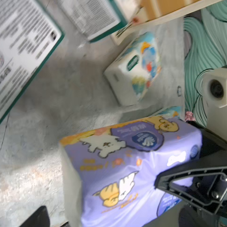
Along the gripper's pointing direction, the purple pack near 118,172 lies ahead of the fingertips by 2.7 cm.
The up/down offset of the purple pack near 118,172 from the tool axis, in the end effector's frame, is 0.2 cm up.
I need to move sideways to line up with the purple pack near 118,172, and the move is 0.3 cm right.
